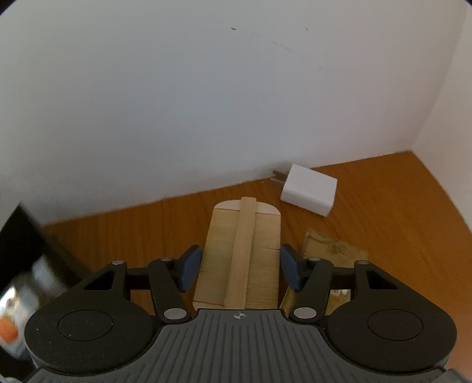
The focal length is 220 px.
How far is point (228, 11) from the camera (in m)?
0.091
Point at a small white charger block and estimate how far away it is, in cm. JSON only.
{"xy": [309, 189], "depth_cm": 17.4}
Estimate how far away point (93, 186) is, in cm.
15.6
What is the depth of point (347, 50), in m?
0.127
